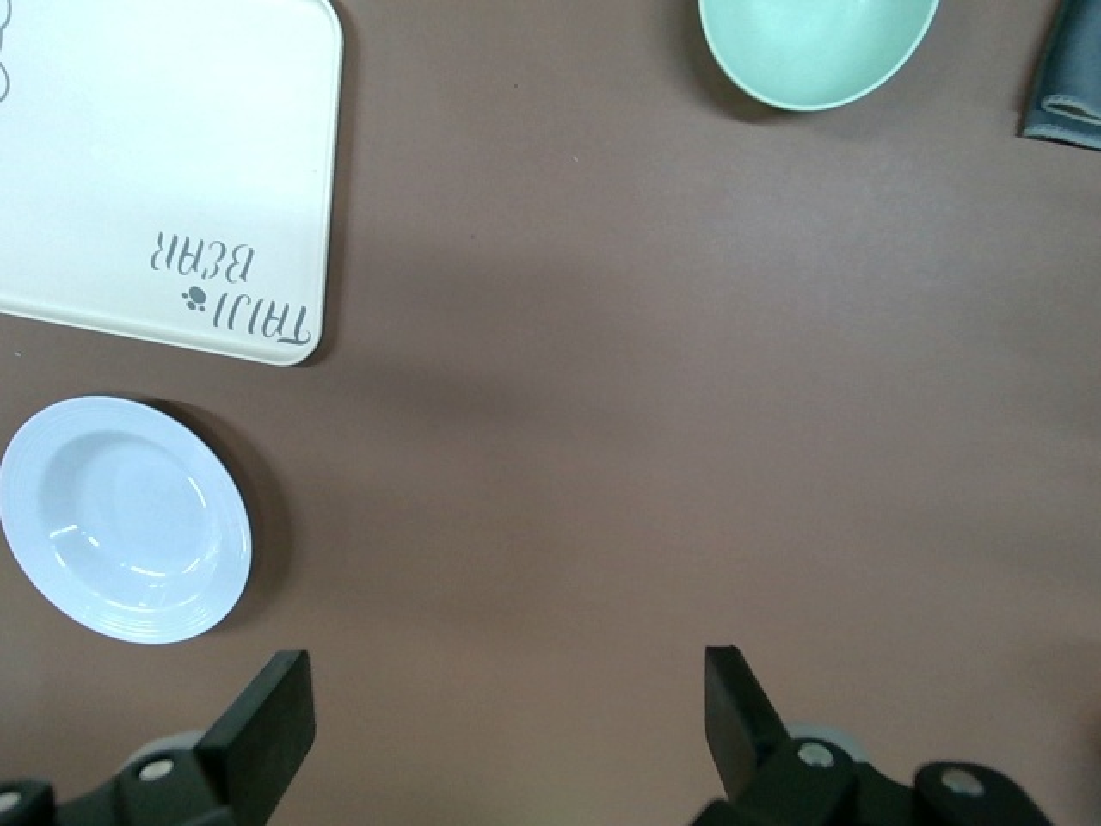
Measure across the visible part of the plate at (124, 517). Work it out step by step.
Real span ≈ 22.0 cm
Opposite edges: (27, 422), (222, 617)
Span in the image = √((222 − 27)² + (617 − 422)²) = 276 px
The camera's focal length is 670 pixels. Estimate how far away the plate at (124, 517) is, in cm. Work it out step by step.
Depth = focal length × real span / span in the image = 670 × 22.0 / 276 = 53.4 cm
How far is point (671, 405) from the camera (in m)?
0.498
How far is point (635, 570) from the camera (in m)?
0.536
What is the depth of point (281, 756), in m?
0.131
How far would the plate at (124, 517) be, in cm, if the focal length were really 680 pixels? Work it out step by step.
Depth = focal length × real span / span in the image = 680 × 22.0 / 276 = 54.2 cm
